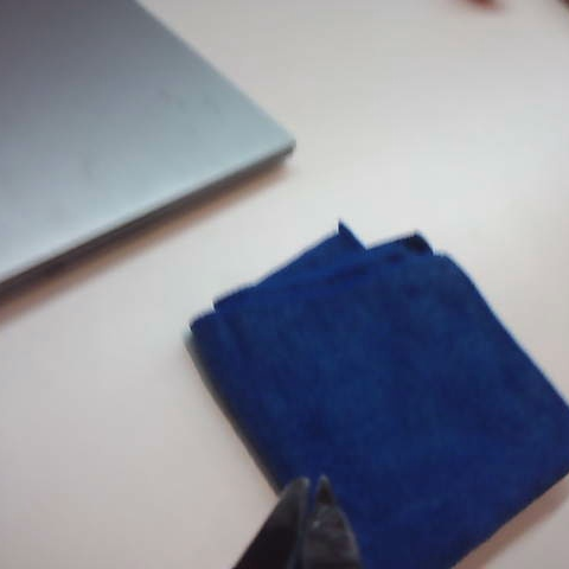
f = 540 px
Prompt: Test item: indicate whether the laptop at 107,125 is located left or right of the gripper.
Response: Left.

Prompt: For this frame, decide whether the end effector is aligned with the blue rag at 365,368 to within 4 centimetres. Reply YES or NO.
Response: NO.

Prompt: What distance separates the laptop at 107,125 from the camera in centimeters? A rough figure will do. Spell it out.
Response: Thirty centimetres.

